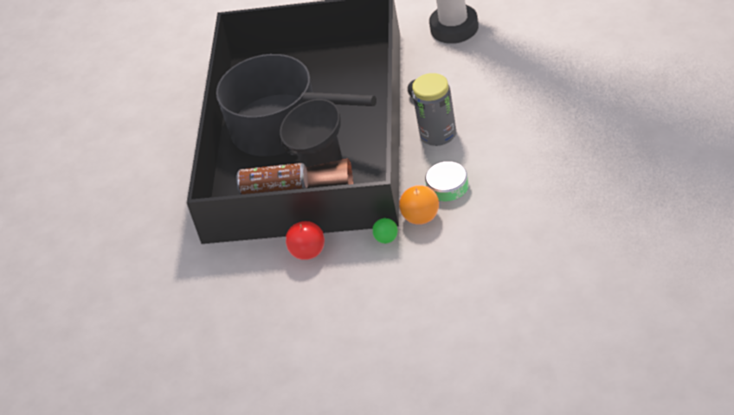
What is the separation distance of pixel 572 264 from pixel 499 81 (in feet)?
1.810

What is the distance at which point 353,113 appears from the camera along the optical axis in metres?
2.873

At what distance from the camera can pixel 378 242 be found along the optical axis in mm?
2603

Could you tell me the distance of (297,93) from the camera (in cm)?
292.8

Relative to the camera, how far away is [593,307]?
2410 mm

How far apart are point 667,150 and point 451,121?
43.7 centimetres

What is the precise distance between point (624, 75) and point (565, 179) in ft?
1.075

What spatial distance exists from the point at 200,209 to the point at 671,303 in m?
0.910

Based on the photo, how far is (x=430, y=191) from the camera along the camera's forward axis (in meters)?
2.589

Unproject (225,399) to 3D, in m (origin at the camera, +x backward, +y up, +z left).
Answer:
(-2.393, -0.345, 0.254)

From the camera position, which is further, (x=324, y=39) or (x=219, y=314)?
(x=324, y=39)

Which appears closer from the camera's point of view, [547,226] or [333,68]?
[547,226]

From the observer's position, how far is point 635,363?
2310mm

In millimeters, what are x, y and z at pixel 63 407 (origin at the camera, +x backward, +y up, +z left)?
(-2439, -366, 554)

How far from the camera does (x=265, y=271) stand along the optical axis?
2595 millimetres

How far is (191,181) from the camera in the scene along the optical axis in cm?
262.9

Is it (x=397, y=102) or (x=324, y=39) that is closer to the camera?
(x=397, y=102)

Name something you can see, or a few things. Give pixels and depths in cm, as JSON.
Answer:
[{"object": "pot", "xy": [269, 95], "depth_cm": 295.0}]
